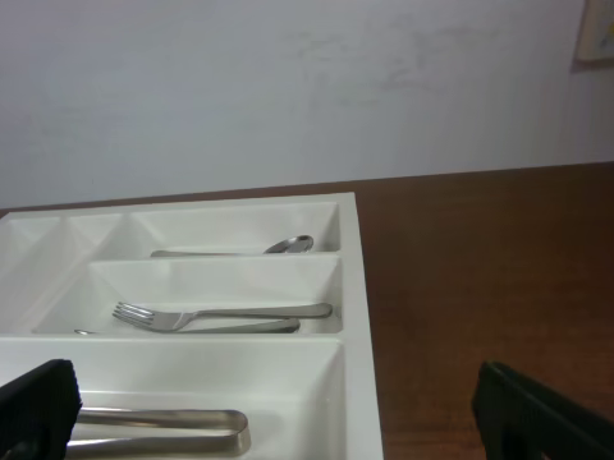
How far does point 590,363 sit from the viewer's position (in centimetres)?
31.3

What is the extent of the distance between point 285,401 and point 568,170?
1.715ft

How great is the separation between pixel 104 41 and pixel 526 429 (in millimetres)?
613

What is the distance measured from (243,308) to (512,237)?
0.977 feet

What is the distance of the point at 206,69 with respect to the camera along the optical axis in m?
0.545

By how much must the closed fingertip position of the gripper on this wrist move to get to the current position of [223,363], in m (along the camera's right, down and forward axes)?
(-0.052, 0.061, 0.198)

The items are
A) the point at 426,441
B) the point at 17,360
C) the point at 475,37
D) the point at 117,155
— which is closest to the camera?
the point at 426,441

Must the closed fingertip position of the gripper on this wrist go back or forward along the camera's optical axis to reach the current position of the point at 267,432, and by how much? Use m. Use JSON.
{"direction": "forward", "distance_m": 0.180}

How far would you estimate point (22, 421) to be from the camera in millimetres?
71

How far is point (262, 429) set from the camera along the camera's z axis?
0.277 m

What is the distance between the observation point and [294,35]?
525 mm

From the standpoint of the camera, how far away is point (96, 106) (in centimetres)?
56.9

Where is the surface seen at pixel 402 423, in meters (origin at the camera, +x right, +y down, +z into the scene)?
(0.062, 0.128, 0.279)

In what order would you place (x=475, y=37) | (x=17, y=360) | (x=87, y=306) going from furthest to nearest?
(x=475, y=37) → (x=87, y=306) → (x=17, y=360)

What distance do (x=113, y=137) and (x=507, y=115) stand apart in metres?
0.557

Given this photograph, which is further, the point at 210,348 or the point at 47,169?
the point at 47,169

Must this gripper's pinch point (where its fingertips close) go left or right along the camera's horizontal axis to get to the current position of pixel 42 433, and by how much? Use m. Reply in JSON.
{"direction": "left", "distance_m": 0.044}

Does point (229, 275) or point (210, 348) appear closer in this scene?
point (210, 348)

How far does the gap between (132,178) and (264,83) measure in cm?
25.5

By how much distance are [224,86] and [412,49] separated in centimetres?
24.9

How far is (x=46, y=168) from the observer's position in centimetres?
61.7

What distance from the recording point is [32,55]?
53.2 cm

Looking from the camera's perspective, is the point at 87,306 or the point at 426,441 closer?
the point at 426,441

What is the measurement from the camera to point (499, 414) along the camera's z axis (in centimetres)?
8.8

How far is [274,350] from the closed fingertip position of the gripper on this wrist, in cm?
19.9

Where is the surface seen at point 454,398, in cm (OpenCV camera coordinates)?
(10.1, 11.6, 29.4)

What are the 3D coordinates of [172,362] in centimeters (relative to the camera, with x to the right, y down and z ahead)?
(-9.9, 9.6, 29.5)
